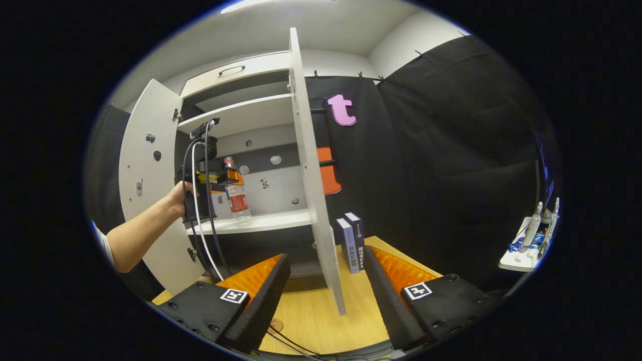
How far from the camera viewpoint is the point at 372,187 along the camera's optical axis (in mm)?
961

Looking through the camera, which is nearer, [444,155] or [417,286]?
[417,286]

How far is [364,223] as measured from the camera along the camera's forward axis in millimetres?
980

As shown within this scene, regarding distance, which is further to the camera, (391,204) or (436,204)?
(391,204)

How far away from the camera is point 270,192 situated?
0.742 meters

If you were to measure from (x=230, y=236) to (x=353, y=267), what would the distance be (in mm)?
677

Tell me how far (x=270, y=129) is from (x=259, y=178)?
0.912ft

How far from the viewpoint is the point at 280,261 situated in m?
0.128

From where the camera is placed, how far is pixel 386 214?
98.8 centimetres

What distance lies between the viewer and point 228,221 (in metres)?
0.592

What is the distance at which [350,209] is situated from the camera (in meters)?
0.953

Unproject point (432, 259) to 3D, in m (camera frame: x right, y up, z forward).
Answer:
(0.760, -0.586, 0.797)

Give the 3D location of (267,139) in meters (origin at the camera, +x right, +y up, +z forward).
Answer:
(-0.267, 0.250, 0.719)

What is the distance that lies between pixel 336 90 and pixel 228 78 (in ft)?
2.470

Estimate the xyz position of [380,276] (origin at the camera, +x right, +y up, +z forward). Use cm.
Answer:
(4.1, -7.2, 8.9)

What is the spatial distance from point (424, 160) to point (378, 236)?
64.0cm

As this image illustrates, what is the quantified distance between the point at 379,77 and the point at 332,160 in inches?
36.26

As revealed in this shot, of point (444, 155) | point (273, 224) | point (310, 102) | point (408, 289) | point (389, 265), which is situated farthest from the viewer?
point (310, 102)

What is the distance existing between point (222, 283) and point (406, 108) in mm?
1168

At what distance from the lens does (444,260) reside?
2.319ft

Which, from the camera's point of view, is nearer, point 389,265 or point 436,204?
point 389,265

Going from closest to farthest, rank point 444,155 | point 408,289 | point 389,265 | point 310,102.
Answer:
point 408,289, point 389,265, point 444,155, point 310,102

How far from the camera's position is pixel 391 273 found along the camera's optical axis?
91 millimetres
